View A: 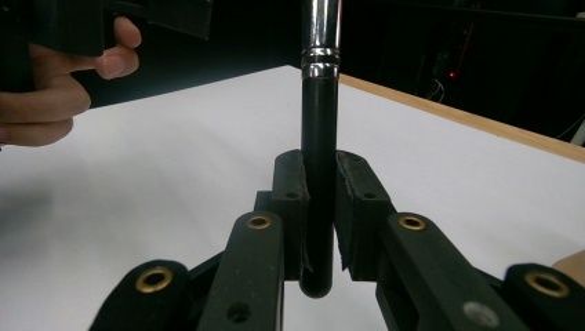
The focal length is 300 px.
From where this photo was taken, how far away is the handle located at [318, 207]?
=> Depth: 9.0 cm.
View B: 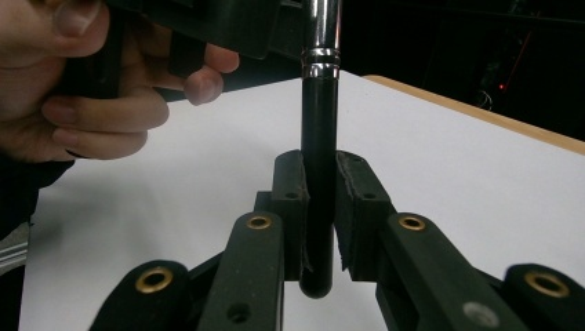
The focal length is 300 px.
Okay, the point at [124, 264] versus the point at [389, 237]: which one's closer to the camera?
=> The point at [389, 237] is nearer.
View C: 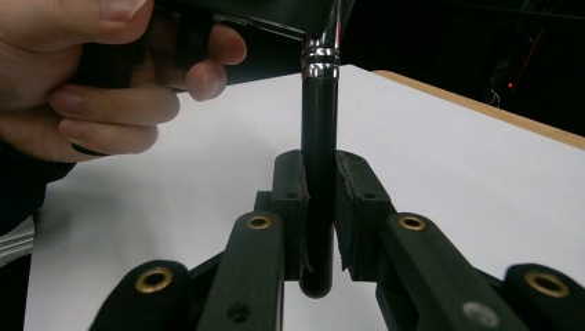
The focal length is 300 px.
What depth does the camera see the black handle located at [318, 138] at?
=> I'd say 8.5 cm.
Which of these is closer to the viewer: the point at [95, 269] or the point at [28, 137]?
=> Going with the point at [28, 137].
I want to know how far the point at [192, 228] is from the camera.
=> The point at [192, 228] sits about 21.7 cm away.
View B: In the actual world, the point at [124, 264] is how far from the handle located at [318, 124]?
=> Roughly 18.2 cm.
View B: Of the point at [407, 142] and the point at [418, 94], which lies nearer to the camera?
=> That's the point at [407, 142].
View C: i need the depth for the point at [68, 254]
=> Roughly 19.6 cm.
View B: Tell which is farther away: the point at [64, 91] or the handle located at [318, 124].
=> That's the point at [64, 91].
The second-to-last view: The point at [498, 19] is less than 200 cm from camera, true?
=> Yes.
